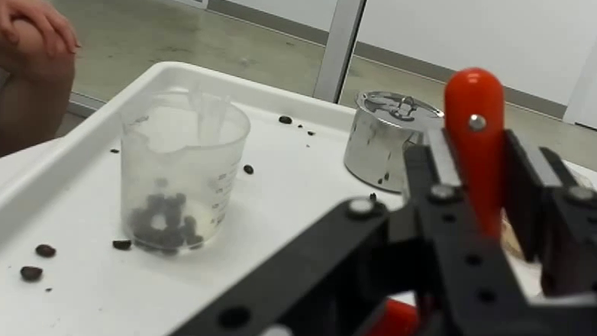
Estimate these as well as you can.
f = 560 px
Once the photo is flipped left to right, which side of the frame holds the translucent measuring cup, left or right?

Right

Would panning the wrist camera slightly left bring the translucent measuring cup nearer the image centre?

Yes

